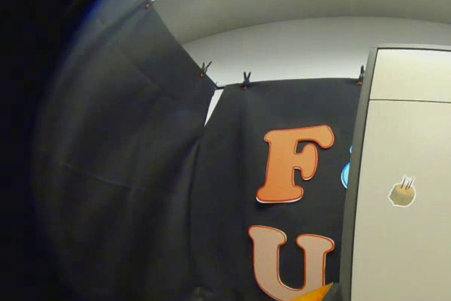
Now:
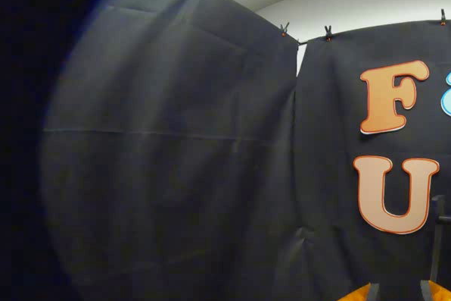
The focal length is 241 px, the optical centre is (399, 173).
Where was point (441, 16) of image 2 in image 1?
[359, 74]
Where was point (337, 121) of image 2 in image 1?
[236, 183]
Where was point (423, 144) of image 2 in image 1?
[319, 219]
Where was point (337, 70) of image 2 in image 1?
[245, 125]
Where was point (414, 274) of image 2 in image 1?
out of view
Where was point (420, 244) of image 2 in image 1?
out of view
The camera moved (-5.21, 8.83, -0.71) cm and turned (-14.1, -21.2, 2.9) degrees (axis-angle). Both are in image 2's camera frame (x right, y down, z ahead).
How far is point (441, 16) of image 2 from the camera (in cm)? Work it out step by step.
In image 1: (359, 74)
Lens distortion: too large to triangulate
Depth by eye ≈ 81.7 cm
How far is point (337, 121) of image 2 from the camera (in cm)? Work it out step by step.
In image 1: (236, 183)
Lens distortion: too large to triangulate
Depth by eye ≈ 94.0 cm
